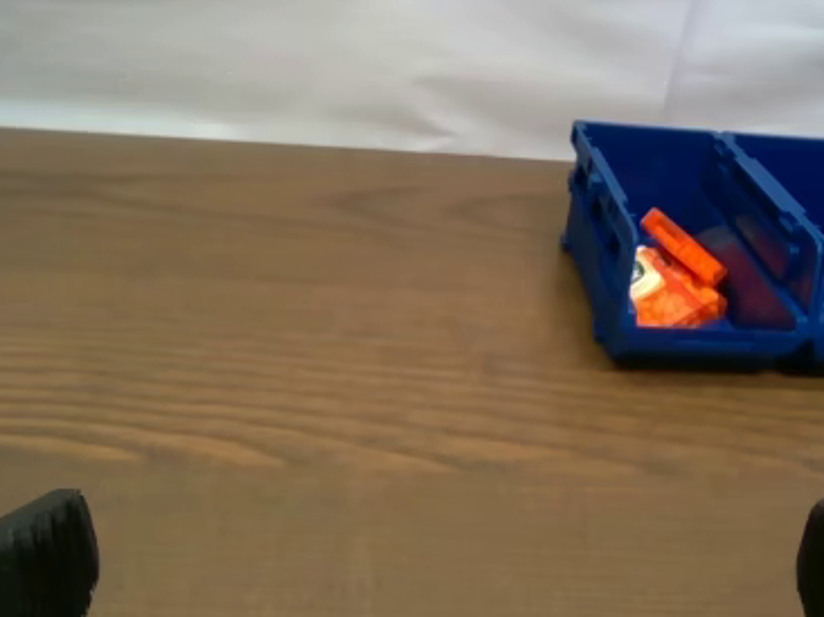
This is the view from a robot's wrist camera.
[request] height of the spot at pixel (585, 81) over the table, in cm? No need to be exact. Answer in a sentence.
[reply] Measured up from the table, the spot at pixel (585, 81) is at 8 centimetres.
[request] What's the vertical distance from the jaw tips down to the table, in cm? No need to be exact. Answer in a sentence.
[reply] The fingertips are 17 centimetres off the table.
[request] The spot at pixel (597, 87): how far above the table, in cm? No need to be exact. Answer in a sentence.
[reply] Measured up from the table, the spot at pixel (597, 87) is at 7 centimetres.
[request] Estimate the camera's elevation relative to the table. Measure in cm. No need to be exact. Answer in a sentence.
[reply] The camera is 25 centimetres above the table.
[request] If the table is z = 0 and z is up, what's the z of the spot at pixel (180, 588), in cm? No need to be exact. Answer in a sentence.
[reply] Measured up from the table, the spot at pixel (180, 588) is at 0 centimetres.
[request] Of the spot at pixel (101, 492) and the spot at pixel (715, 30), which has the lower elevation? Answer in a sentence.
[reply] Of the spot at pixel (101, 492) and the spot at pixel (715, 30), the spot at pixel (101, 492) is lower.
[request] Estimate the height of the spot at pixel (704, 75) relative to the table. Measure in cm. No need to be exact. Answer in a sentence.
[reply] The spot at pixel (704, 75) is 9 centimetres above the table.
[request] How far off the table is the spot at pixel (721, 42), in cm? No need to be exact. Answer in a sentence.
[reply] Measured up from the table, the spot at pixel (721, 42) is at 11 centimetres.
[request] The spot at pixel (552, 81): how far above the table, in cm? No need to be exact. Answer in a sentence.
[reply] The spot at pixel (552, 81) is 7 centimetres above the table.
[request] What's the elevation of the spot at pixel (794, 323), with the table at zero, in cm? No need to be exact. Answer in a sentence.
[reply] The spot at pixel (794, 323) is 5 centimetres above the table.
